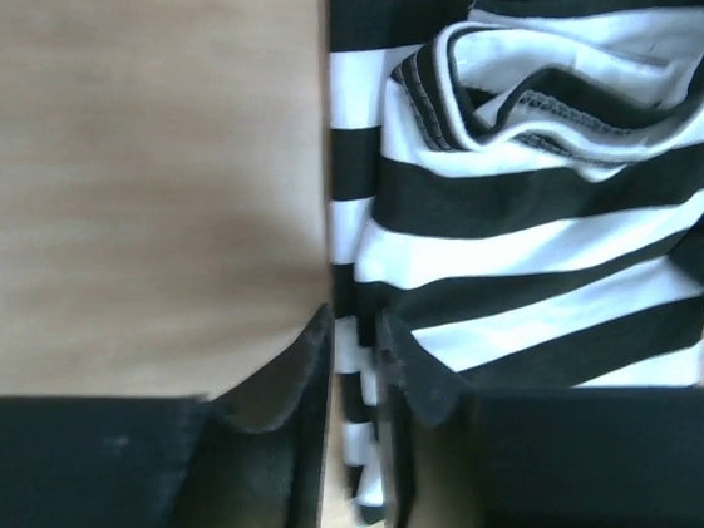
> How far is point x=45, y=31 from where the picture was taken?
103 mm
> How far is point x=241, y=226 from where the picture was taken?
134 mm
> How far is point x=345, y=449 from where the picture was taken?
180 mm
> How far is point x=310, y=178 from where the picture was taken?
137 mm
> How far is point x=369, y=260 from where the picture was taken?
146 mm
> How far is point x=246, y=9 from where the picture was taken?
115 mm
> How far back from the lens is point x=173, y=294?
134 mm
> how far is it point x=241, y=226 to point x=246, y=9
53 mm
